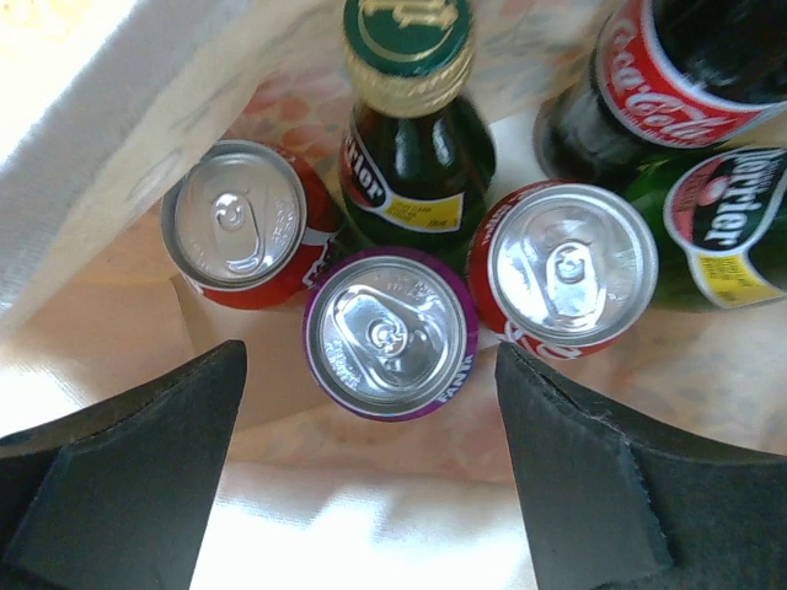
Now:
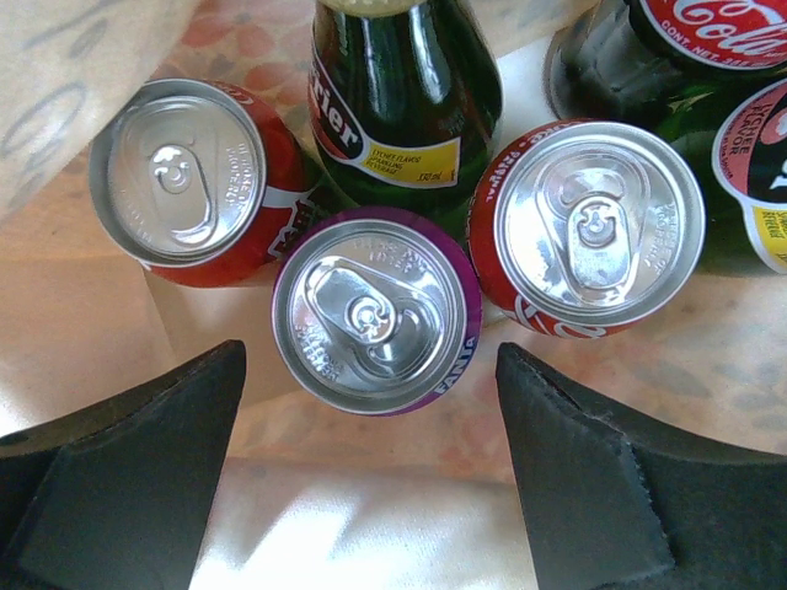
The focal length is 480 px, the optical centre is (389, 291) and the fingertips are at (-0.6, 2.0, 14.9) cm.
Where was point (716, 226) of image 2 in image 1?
[672, 269]
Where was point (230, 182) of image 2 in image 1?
[276, 223]
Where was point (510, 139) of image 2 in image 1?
[503, 194]
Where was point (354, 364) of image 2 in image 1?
[372, 375]
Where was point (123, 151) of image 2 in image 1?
[189, 196]
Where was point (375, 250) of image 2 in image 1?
[392, 281]
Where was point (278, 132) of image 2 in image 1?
[314, 183]
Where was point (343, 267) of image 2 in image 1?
[366, 294]
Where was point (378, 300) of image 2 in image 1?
[393, 321]
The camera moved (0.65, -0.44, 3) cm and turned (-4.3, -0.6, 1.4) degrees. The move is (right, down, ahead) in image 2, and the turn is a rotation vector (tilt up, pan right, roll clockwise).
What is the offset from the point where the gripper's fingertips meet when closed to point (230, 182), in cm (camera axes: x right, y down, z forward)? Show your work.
Match in image 1: (276, 223)
Lens distortion: small
With the camera's turn undone = (276, 223) rotated by (4.3, 0.6, -1.4) degrees = (278, 189)
Parallax in x = 278 − 230 = 48 px
Pixels from centre = 278 − 389 = -111 px
Depth = (focal length × move right − pixels from centre × move ahead) ÷ parallax = (480 × 0.65 − (-111) × 3) ÷ 48 = (312 − (-333)) ÷ 48 = 645 ÷ 48 = 13.4 cm
Right of the camera = (x − centre x) × depth ÷ focal length = (230 − 389) × 13.4 ÷ 480 = -4.4 cm
Down from the camera = (y − centre y) × depth ÷ focal length = (182 − 291) × 13.4 ÷ 480 = -3.0 cm
From the fingertips = (right, down, depth) − fingertips = (-4.4, -3.0, 13.4) − (-0.6, 2.0, 14.9) = (-3.8, -5.0, -1.5) cm
Between the fingers? no
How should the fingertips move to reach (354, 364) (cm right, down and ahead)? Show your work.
Match in image 1: (372, 375)
Lens distortion: small
With the camera's turn undone = (372, 375) rotated by (4.3, 0.6, -1.4) degrees = (379, 339)
Parallax in x = 379 − 354 = 25 px
Pixels from centre = 379 − 389 = -10 px
Depth = (focal length × move right − pixels from centre × move ahead) ÷ parallax = (480 × 0.65 − (-10) × 3) ÷ 25 = (312 − (-30)) ÷ 25 = 342 ÷ 25 = 13.7 cm
Right of the camera = (x − centre x) × depth ÷ focal length = (354 − 389) × 13.7 ÷ 480 = -1.0 cm
Down from the camera = (y − centre y) × depth ÷ focal length = (364 − 291) × 13.7 ÷ 480 = 2.1 cm
From the fingertips = (right, down, depth) − fingertips = (-1.0, 2.1, 13.7) − (-0.6, 2.0, 14.9) = (-0.4, 0.1, -1.2) cm
Between the fingers? yes
